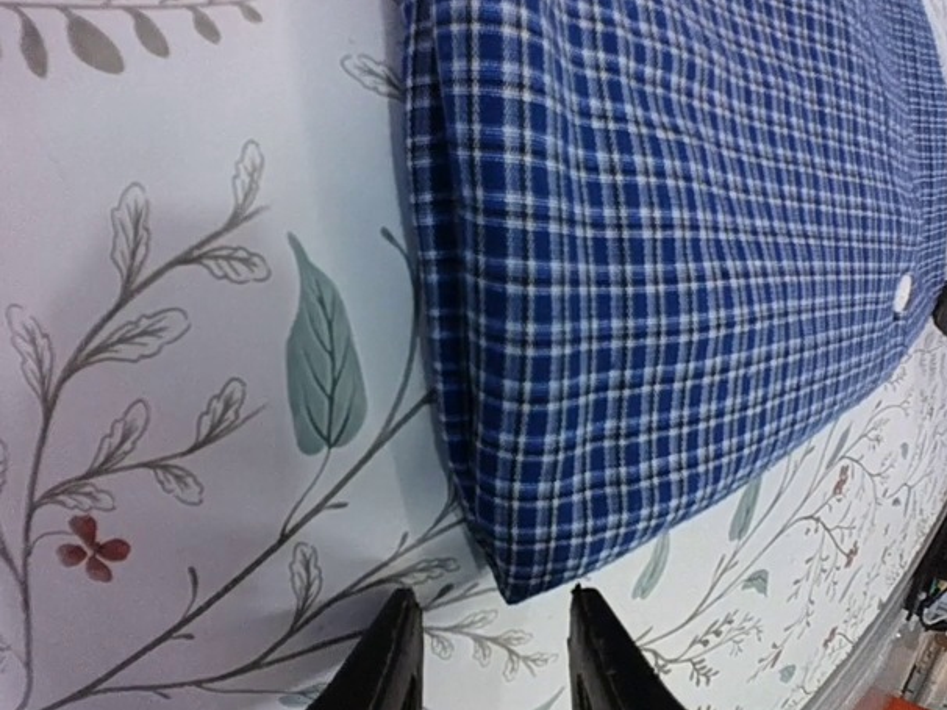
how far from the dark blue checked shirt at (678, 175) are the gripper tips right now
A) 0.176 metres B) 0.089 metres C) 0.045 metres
B
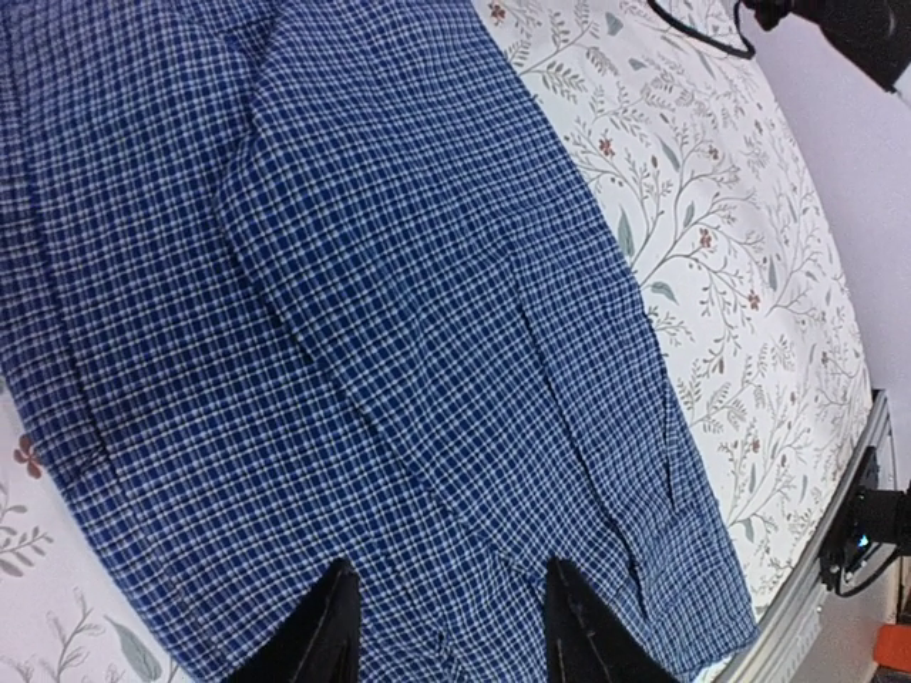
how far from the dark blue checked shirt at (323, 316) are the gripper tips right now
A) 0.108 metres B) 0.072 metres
A
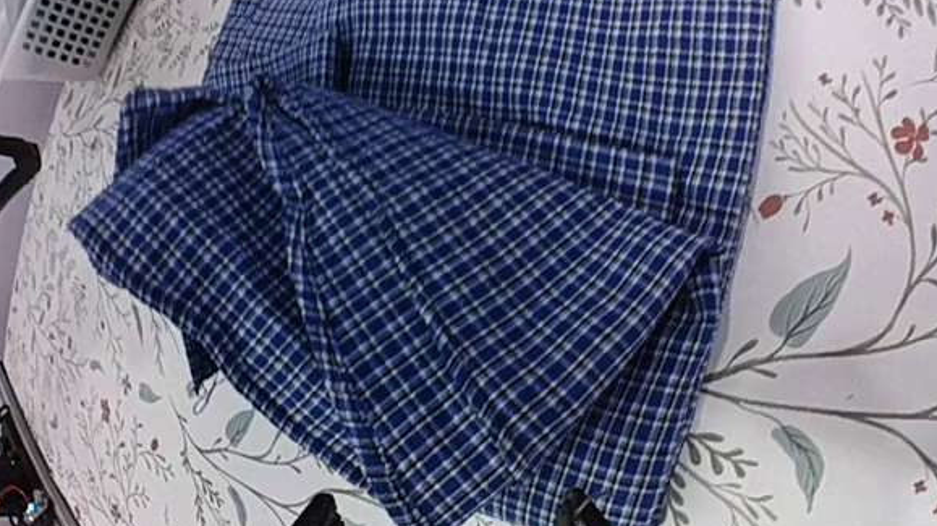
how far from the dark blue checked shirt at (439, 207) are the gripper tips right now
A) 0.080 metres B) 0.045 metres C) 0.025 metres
A
